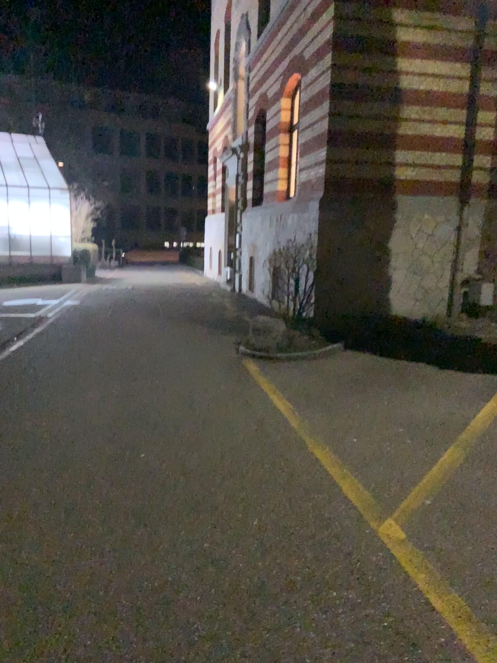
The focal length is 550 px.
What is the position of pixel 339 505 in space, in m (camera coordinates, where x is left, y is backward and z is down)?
(-0.55, -3.28, 1.08)

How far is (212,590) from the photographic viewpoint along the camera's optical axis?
8.15ft

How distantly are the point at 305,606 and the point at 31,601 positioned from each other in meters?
1.20

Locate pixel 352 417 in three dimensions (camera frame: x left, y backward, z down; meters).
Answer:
(-0.93, -4.87, 0.82)

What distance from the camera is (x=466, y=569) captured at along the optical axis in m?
2.62

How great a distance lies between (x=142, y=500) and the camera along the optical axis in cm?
337

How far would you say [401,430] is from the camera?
453 cm

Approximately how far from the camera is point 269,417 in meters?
4.97

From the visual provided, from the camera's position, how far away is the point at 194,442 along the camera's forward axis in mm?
4328

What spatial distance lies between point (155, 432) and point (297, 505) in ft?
5.46

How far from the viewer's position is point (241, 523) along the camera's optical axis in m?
3.08

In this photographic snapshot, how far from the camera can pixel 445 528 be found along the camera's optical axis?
119 inches

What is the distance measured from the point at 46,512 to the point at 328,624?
1794 mm

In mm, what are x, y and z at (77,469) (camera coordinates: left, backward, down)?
(1184, -3836, 1008)

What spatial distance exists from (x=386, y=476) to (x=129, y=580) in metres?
1.86

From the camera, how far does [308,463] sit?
388cm
